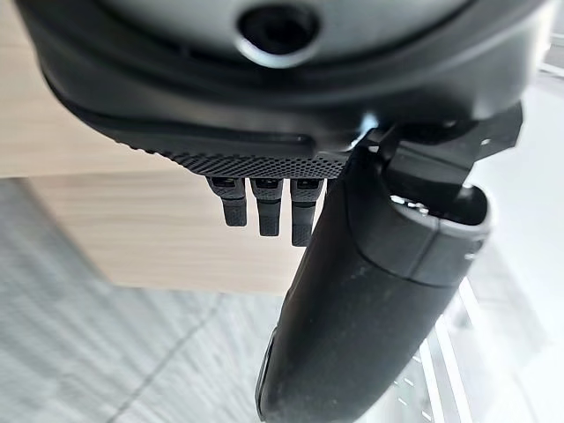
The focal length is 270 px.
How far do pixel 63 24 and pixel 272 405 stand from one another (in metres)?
0.107

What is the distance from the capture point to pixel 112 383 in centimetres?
82.3

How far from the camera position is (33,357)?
62.1 centimetres

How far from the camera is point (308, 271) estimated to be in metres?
0.068

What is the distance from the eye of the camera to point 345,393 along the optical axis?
0.072 meters

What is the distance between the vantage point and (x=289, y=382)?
7.5 cm

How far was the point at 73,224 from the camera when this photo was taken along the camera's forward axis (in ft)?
2.337

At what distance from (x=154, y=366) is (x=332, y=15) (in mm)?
1224

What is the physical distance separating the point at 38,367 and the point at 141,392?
1.298 ft

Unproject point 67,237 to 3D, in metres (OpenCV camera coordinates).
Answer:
(-0.600, 0.041, 0.709)

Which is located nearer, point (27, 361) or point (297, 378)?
point (297, 378)

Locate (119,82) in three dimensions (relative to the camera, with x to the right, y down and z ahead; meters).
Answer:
(-0.031, -0.025, 0.048)

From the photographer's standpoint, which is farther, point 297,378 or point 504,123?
point 297,378

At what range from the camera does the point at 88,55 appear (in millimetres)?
44

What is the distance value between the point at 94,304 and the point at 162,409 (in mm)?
549

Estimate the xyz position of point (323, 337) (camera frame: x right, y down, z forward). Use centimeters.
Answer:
(0.7, 2.8, 6.5)

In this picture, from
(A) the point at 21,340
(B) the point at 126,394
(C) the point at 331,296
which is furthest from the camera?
(B) the point at 126,394

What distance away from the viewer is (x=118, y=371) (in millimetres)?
845

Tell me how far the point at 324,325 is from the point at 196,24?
0.208ft

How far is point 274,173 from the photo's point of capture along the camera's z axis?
0.100 m

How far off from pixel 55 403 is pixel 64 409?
0.122 ft

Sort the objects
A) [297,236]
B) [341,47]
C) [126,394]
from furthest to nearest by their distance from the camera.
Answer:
[126,394], [297,236], [341,47]

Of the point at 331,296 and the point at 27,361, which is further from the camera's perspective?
the point at 27,361
